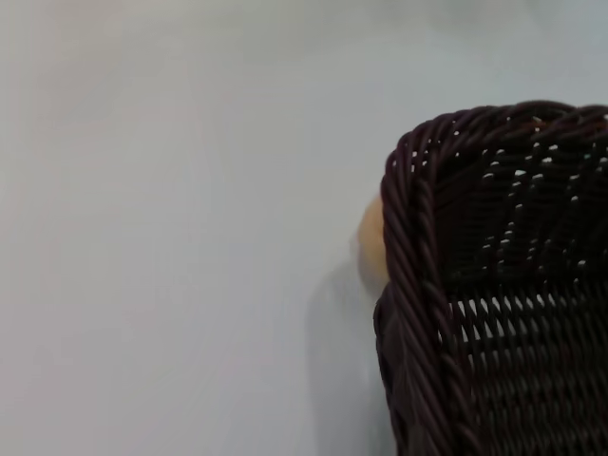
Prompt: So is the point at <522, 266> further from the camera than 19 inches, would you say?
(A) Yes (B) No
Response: (B)

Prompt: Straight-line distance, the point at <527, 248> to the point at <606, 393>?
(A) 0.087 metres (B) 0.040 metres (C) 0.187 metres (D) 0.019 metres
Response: (A)

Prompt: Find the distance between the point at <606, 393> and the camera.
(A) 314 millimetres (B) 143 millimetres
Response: (A)

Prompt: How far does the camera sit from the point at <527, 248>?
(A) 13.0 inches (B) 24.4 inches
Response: (A)

